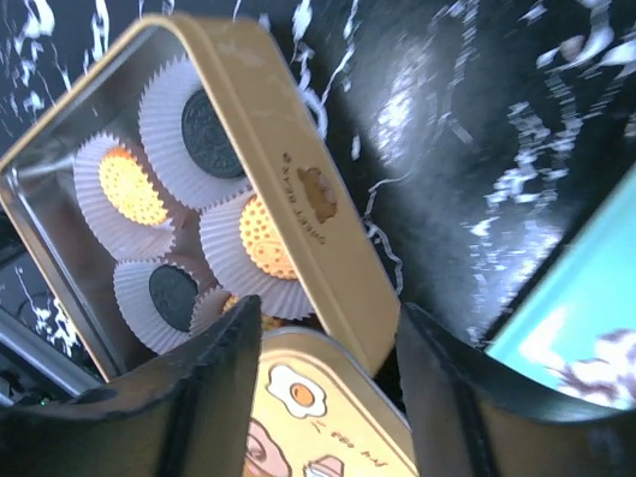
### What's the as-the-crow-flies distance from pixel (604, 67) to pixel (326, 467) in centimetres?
~20.5 centimeters

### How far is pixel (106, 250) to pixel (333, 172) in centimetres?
~16.5 centimeters

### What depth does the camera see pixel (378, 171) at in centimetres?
~21.7 centimeters

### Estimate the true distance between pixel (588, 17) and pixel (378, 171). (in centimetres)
~9.8 centimeters

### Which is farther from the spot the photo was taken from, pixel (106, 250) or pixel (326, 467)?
Pixel (106, 250)

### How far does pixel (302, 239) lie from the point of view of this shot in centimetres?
~19.0 centimeters

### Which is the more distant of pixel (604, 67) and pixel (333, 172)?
Pixel (333, 172)

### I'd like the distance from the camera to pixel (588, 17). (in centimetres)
~15.9 centimeters

